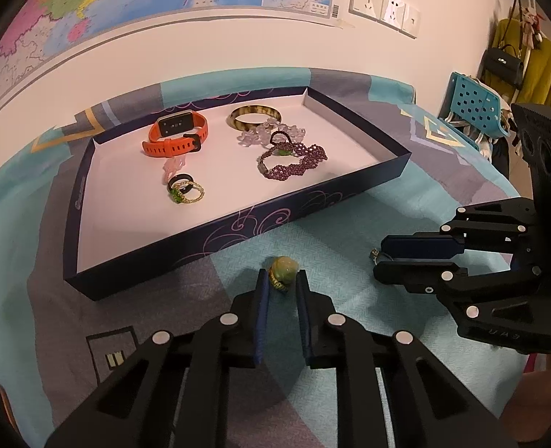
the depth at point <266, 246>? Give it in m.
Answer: 0.144 m, roughly.
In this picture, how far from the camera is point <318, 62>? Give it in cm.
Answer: It's roughly 33.1 cm from the lens.
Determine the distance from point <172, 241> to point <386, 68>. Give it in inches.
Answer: About 22.7 in apart.
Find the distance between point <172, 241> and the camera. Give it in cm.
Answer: Point <172, 241> sits about 10.7 cm away.
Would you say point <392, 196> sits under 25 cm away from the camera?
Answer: yes
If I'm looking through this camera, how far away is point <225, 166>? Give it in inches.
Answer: Estimated at 7.4 in.
